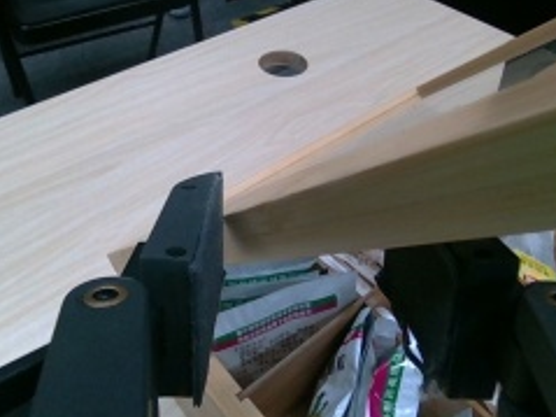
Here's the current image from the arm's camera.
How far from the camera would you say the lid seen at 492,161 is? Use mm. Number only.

55

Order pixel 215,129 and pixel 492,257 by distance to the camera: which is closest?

pixel 492,257

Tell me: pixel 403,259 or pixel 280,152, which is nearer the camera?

pixel 403,259

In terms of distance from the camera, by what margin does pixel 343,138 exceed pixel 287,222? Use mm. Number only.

208

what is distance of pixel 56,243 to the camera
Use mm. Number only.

338

